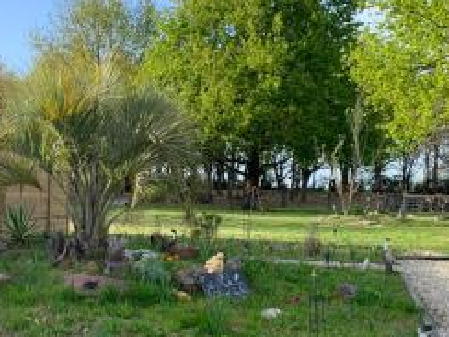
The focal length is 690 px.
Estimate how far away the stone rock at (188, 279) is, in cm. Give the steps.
Endpoints: (172, 278), (200, 278)
Physical size ≈ 30.1 cm
Size in the image = 200 − 172 = 28 px
Distance = focal length × physical size ÷ size in the image = 690 × 30.1 ÷ 28 = 741.8 cm
